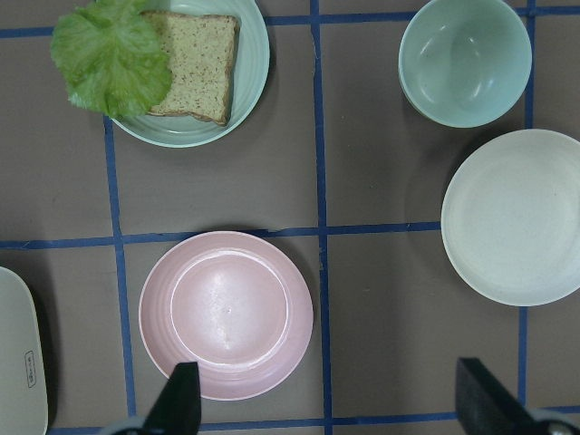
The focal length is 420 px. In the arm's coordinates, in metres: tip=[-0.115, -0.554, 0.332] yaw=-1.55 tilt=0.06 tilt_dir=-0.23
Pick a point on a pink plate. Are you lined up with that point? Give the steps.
Pink plate: at (226, 315)
Going straight down, the gripper lands at: (301, 250)
Offset right in the picture ~ -0.093 m
Offset up in the picture ~ -0.077 m
Picture right, in the arm's axes = (cos(yaw), sin(yaw)) = (cos(-1.55), sin(-1.55)) = (0.021, -1.000)
Picture up, in the arm's axes = (-sin(yaw), cos(yaw)) = (1.000, 0.021)
Move = offset right * picture right + offset up * picture up = -0.093 * (0.021, -1.000) + (-0.077) * (1.000, 0.021) = (-0.079, 0.091) m
Goal = tip + move = (-0.115, -0.554) + (-0.079, 0.091) = (-0.194, -0.463) m
Length of the move = sqrt((-0.079)**2 + 0.091**2) = 0.121 m
Lined up (within 0.02 m)? 0.121 >= 0.02, so no
